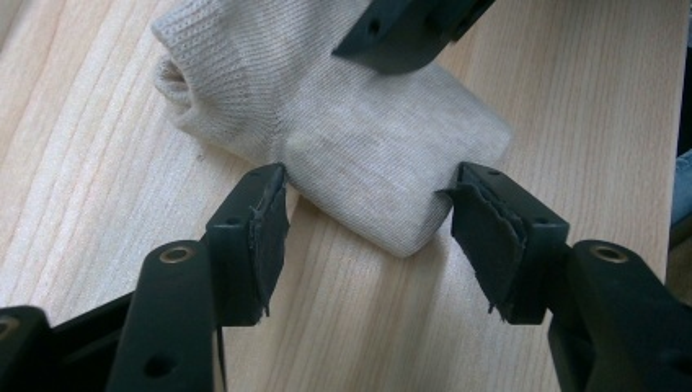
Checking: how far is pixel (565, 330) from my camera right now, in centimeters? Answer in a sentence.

Pixel (565, 330) sits 6.6 centimeters from the camera.

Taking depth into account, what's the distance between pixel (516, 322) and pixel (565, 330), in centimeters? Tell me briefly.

Straight-line distance, pixel (516, 322) to pixel (565, 330): 1.1 centimeters.

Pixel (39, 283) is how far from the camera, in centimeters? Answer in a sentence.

From the viewpoint of this photo, pixel (39, 283) is 10.5 centimeters away.

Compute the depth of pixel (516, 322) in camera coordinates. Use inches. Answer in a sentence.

The distance from the camera to pixel (516, 322) is 3.0 inches.

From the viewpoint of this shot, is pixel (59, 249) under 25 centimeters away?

Yes.

